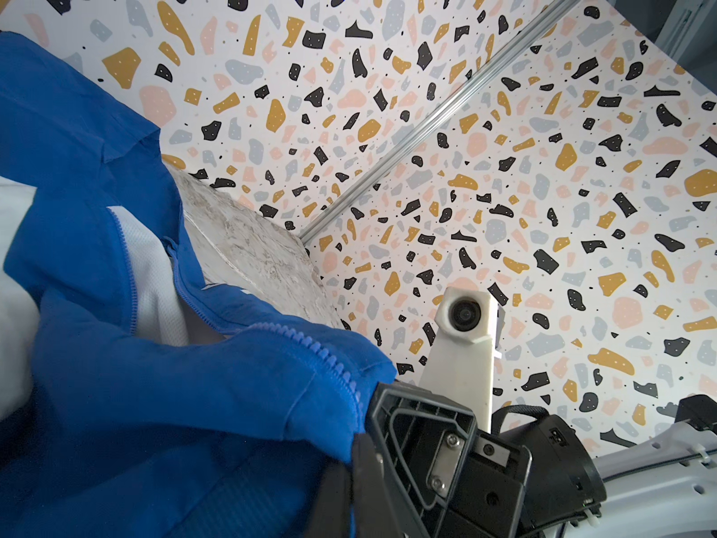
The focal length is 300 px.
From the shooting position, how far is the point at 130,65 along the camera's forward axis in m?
0.443

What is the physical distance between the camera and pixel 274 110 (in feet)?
2.000

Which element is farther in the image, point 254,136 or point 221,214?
point 254,136

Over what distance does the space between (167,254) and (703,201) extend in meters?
0.983

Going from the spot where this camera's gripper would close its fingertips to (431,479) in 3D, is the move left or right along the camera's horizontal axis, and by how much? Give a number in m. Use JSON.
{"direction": "right", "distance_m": 0.041}

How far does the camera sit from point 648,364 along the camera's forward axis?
61.7 cm

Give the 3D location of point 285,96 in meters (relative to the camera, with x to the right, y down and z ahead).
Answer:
(-0.145, -0.313, 0.601)

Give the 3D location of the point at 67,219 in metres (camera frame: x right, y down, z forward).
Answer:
(-0.256, -0.040, 0.257)

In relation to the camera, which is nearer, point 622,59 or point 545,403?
point 545,403

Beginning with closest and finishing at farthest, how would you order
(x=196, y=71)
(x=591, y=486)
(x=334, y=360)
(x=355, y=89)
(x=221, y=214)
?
(x=334, y=360) < (x=591, y=486) < (x=196, y=71) < (x=221, y=214) < (x=355, y=89)

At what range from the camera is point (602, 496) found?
19.3cm

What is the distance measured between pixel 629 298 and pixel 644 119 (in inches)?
14.78

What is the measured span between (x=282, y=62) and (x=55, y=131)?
15.25 inches

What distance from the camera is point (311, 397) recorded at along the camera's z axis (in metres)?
0.087

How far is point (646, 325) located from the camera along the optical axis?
0.634 meters

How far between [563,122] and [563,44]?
0.181m

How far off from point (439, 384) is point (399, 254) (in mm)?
652

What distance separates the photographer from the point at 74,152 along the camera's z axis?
0.917 feet

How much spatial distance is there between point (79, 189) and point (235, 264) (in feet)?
0.822

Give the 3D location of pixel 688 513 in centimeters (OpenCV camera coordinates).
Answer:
(24.5, 16.9, 22.2)

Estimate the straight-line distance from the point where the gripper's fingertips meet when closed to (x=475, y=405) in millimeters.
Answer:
124

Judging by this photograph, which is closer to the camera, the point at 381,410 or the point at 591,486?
the point at 381,410

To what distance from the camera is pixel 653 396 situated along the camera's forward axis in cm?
60.1

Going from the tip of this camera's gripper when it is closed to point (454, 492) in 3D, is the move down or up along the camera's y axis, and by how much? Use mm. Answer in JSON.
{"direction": "down", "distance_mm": 57}

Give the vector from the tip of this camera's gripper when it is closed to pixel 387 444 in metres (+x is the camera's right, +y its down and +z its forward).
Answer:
(0.016, 0.016, 0.036)

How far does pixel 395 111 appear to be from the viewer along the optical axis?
774 millimetres

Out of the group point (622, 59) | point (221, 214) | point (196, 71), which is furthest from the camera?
point (622, 59)
